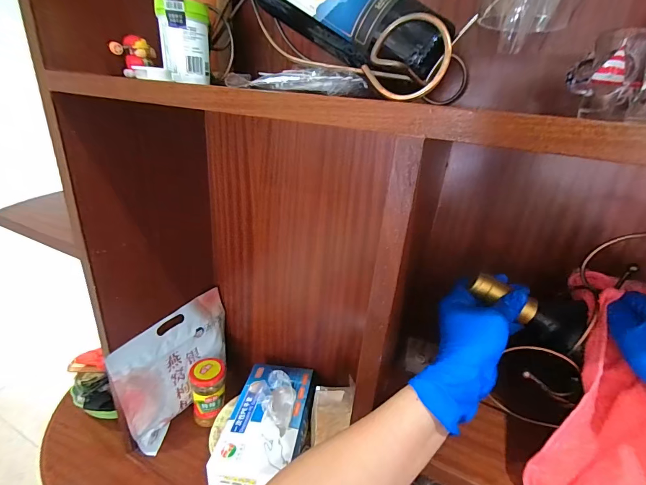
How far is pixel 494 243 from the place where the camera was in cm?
44.0

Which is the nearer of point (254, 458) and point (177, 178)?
point (254, 458)

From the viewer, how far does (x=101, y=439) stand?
609mm

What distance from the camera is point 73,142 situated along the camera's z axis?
395 mm

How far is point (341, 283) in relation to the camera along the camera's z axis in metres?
0.56

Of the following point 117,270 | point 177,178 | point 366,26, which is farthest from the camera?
point 177,178

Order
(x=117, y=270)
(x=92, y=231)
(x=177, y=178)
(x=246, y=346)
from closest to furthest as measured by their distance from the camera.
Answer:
(x=92, y=231)
(x=117, y=270)
(x=177, y=178)
(x=246, y=346)

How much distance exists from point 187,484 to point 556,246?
0.72m

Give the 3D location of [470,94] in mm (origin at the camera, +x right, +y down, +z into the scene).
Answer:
(177, -177, 396)

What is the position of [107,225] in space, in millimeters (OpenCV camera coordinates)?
(-298, -23, 456)

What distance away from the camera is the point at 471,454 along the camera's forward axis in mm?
318

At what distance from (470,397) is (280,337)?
443mm

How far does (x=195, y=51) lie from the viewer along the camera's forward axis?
1.202ft

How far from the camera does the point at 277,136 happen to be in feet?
1.72

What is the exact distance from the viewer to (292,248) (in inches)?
22.95

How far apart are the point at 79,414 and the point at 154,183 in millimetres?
486

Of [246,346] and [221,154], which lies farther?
[246,346]

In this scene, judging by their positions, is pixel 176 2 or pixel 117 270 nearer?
pixel 176 2

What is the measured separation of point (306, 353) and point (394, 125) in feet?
1.73

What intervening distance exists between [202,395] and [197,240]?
0.30 m

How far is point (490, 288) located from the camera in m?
0.34

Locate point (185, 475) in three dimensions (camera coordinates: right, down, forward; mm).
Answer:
(-255, 432, 612)

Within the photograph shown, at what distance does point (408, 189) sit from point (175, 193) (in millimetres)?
376
